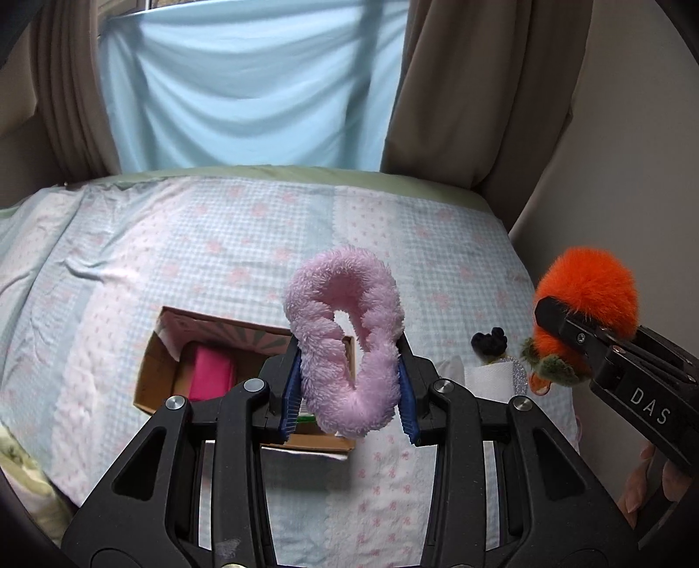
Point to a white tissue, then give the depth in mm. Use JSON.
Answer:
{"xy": [485, 380], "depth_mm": 431}

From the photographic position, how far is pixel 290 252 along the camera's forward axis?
1.934ft

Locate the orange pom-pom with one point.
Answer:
[586,289]

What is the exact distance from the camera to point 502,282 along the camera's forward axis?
607mm

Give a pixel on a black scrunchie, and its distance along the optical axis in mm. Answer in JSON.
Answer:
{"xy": [489, 340], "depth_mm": 462}

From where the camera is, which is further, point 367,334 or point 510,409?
point 367,334

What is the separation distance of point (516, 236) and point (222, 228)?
1012 mm

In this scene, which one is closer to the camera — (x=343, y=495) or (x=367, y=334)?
(x=367, y=334)

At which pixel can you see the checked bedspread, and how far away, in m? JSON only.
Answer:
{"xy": [175, 245], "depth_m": 0.560}

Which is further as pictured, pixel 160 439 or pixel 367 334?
pixel 367 334

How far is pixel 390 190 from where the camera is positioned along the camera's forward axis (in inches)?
30.97

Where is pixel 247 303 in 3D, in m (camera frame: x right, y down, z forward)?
(-0.204, 0.072, 0.496)

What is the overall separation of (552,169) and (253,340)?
3.284 feet

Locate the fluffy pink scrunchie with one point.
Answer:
(345, 341)

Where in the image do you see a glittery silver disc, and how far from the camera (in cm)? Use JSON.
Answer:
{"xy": [518, 378], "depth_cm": 42.9}

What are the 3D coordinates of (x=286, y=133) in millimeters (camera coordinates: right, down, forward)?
(-254, -521, 941)

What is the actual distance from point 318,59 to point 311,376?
0.99 metres

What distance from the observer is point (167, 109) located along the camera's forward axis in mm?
776

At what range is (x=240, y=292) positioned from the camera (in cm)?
51.0

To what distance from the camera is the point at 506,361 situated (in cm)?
45.2

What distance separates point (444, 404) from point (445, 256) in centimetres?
61.1

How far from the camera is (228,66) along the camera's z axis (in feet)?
2.29

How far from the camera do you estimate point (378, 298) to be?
101 mm
